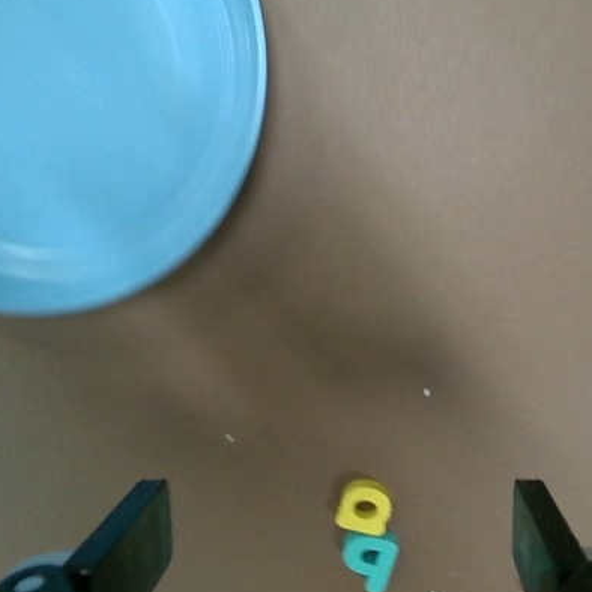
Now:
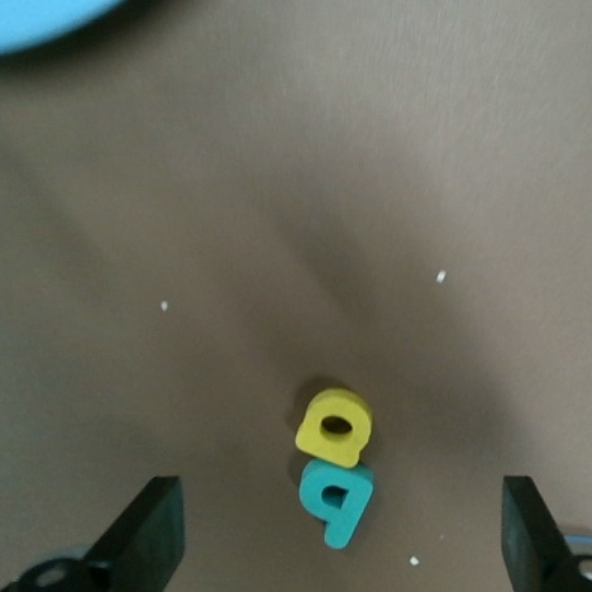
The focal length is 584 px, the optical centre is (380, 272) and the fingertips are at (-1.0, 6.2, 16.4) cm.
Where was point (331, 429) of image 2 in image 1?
[362, 509]
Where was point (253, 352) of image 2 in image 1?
[298, 461]
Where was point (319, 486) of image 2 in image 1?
[357, 551]
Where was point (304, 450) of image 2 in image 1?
[343, 526]
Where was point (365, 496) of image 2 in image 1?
[394, 554]
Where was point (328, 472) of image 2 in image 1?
[363, 540]
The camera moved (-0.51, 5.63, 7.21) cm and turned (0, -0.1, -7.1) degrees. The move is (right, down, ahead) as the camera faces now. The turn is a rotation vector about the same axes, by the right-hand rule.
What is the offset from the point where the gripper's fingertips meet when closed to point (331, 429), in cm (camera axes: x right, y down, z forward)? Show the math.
Match in image 1: (362, 509)
Lens distortion: small
With the camera's turn undone = (362, 509) rotated by (0, 0.1, 7.1) degrees = (334, 505)
Disparity in y = 505 - 429 = 76 px
Pixels from centre = 505 - 272 = 233 px
Depth = (focal length · move down - pixels from centre · move ahead) / disparity = (584 · 5.63 - 233 · 7.21) / 76 = (3287.92 - 1679.93) / 76 = 1607.99 / 76 = 21.2 cm
Right of the camera = (x - centre x) · depth / focal length = (331 - 380) · 21.2 / 584 = -1.8 cm
Down from the camera = (y - centre y) · depth / focal length = (429 - 272) · 21.2 / 584 = 5.7 cm
Offset = (right, down, depth) - fingertips = (-1.8, 5.7, 21.2) - (-1.0, 6.2, 16.4) = (-0.8, -0.5, 4.8) cm
Between the fingers? no
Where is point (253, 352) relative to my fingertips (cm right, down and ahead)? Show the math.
Match in image 1: (298, 461)
Lens distortion: small
With the camera's turn undone = (298, 461) rotated by (0, 0.1, 7.1) degrees = (276, 449)
Disparity in y = 449 - 352 = 97 px
Pixels from centre = 449 - 272 = 177 px
Depth = (focal length · move down - pixels from centre · move ahead) / disparity = (584 · 5.63 - 177 · 7.21) / 97 = (3287.92 - 1276.17) / 97 = 2011.75 / 97 = 20.7 cm
Right of the camera = (x - centre x) · depth / focal length = (253 - 380) · 20.7 / 584 = -4.5 cm
Down from the camera = (y - centre y) · depth / focal length = (352 - 272) · 20.7 / 584 = 2.8 cm
Offset = (right, down, depth) - fingertips = (-4.5, 2.8, 20.7) - (-1.0, 6.2, 16.4) = (-3.5, -3.4, 4.3) cm
Between the fingers? no
